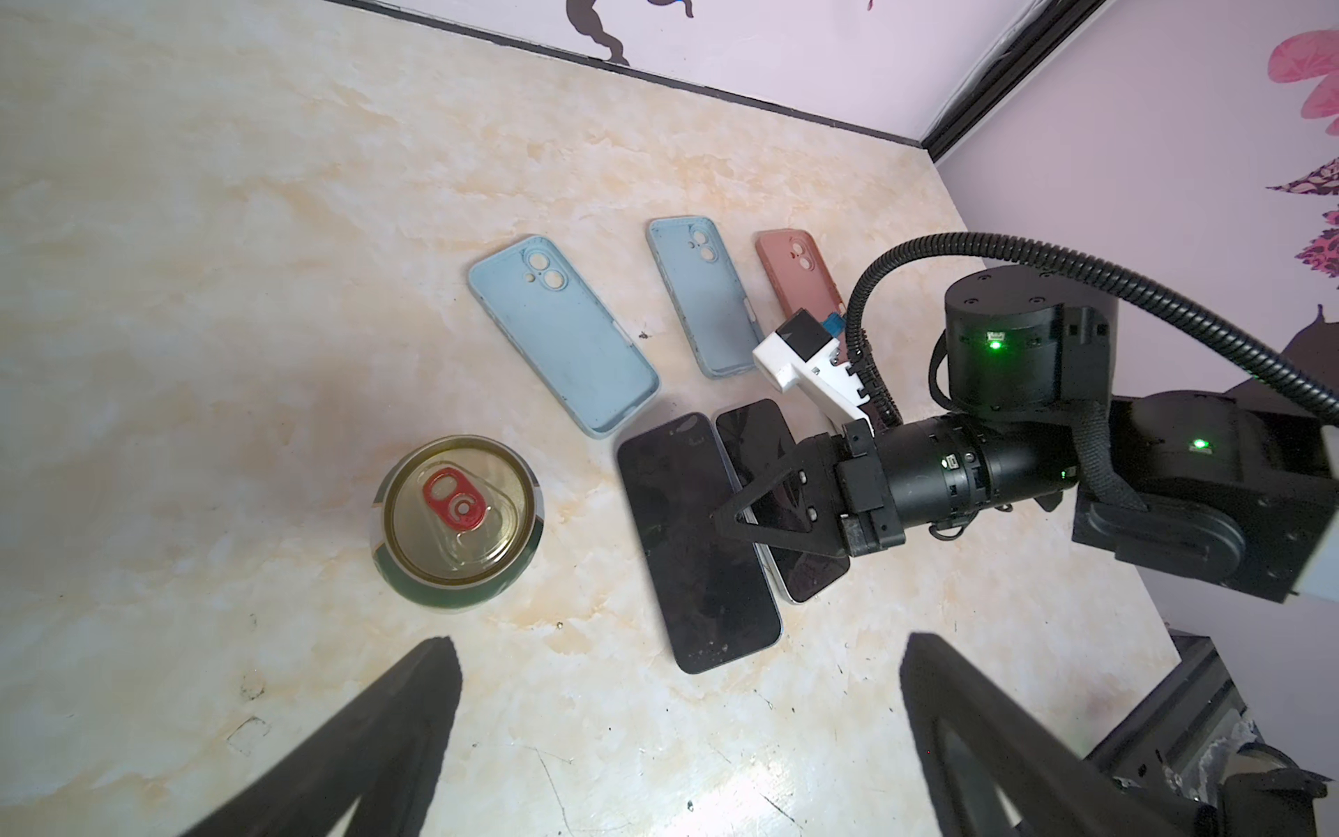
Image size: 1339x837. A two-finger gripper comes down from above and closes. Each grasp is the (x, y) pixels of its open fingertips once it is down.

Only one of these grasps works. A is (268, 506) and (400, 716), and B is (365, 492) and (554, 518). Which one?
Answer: B

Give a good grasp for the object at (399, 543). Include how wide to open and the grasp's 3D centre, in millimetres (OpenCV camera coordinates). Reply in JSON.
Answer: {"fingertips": [[347, 524], [557, 533]], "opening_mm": 83, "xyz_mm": [-94, 53, 203]}

